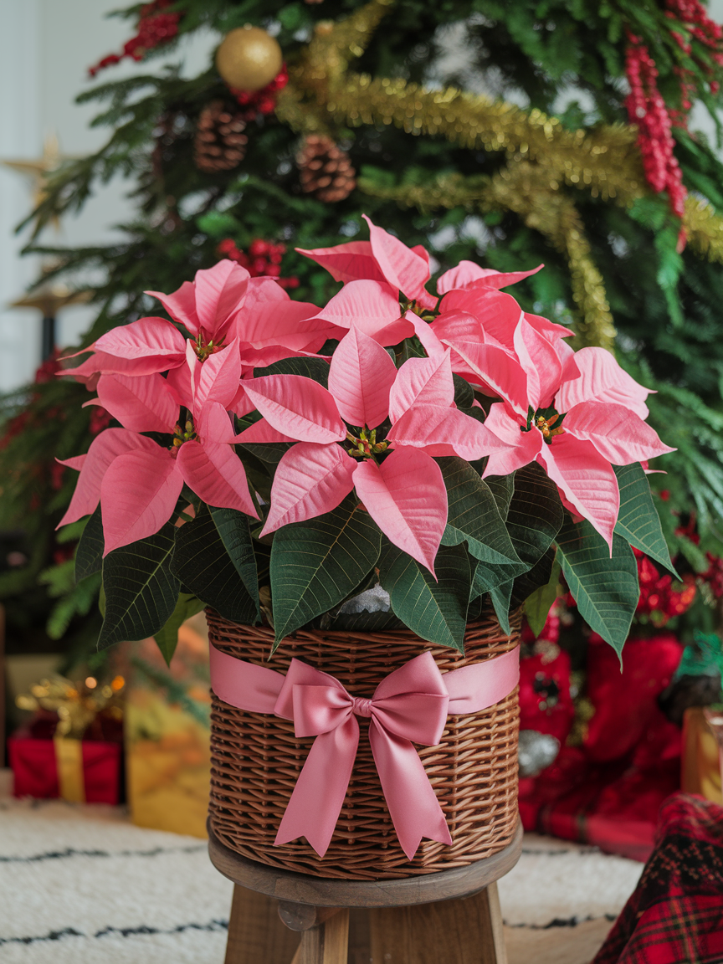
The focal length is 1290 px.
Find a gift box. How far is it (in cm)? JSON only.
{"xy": [170, 735], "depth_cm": 154.6}
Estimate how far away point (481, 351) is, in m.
0.917
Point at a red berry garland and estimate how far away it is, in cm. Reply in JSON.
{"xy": [653, 125], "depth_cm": 136.7}
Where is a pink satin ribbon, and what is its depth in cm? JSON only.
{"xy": [389, 733], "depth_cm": 92.7}
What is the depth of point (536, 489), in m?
0.931
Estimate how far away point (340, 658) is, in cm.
93.8
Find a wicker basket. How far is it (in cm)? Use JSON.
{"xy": [363, 813], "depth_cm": 93.7}
